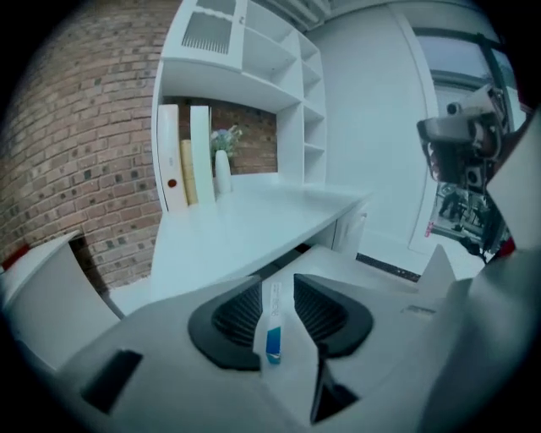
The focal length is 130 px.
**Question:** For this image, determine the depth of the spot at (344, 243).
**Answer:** Roughly 17.4 inches

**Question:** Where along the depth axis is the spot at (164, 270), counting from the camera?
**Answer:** Roughly 5.0 inches

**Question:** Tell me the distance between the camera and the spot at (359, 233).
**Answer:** Roughly 27.4 inches

